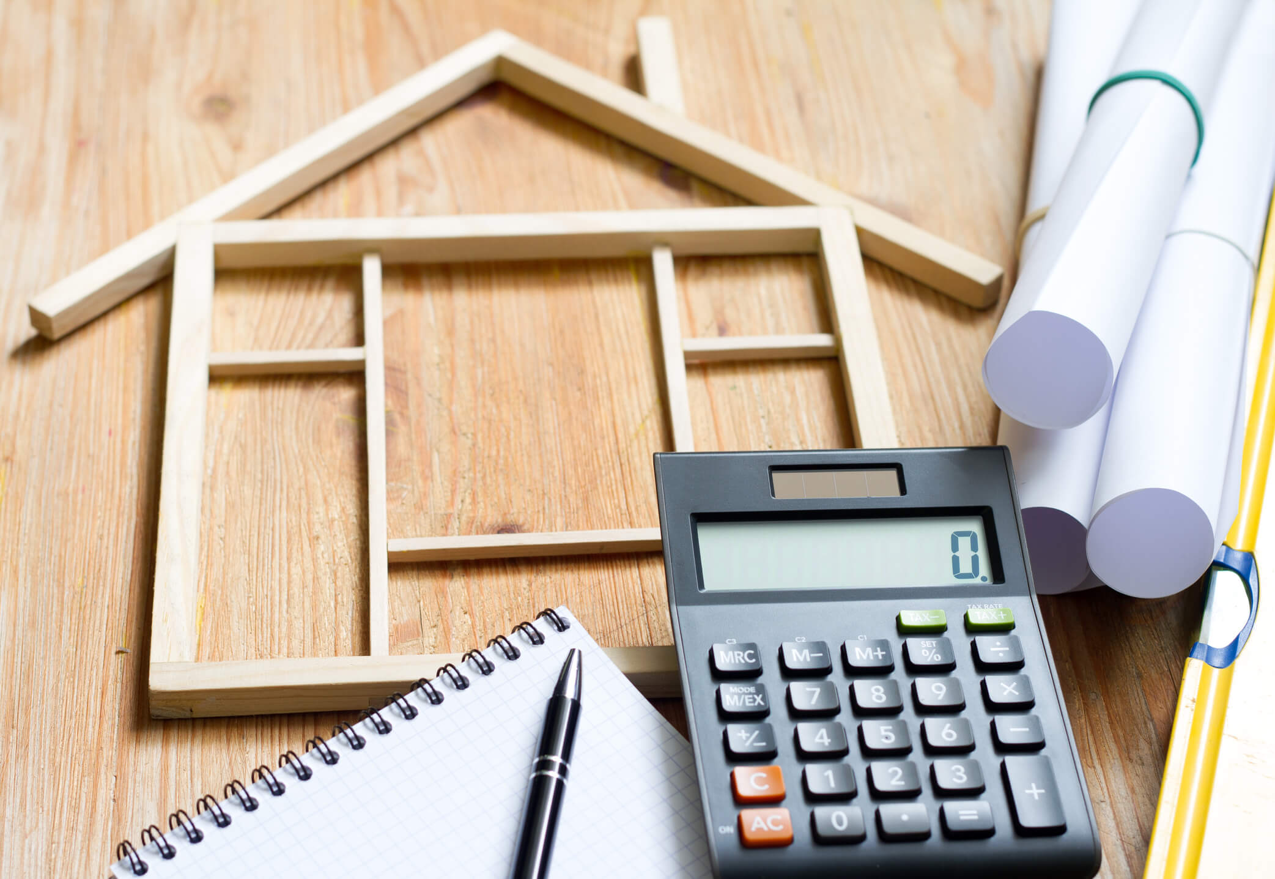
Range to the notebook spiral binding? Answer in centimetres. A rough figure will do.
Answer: The depth is 46 centimetres.
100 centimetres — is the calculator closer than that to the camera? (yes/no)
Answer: yes
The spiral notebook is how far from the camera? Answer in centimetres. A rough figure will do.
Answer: It's about 45 centimetres away.
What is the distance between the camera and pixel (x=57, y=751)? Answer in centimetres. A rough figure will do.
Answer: About 49 centimetres.
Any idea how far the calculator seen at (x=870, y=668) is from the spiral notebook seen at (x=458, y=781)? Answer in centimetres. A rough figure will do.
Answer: ~12 centimetres
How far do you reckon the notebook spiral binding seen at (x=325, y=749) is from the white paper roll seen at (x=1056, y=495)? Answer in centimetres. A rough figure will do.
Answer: The distance is about 23 centimetres.
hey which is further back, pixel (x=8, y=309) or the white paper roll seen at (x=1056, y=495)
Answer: Pixel (x=8, y=309) is deeper.
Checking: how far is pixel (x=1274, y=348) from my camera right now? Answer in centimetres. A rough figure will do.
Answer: I'd say 56 centimetres.
